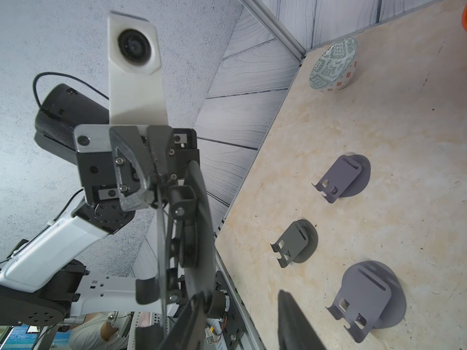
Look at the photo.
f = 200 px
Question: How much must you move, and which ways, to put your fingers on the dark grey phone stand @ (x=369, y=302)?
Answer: 172mm right, 168mm down and 114mm forward in the hand's frame.

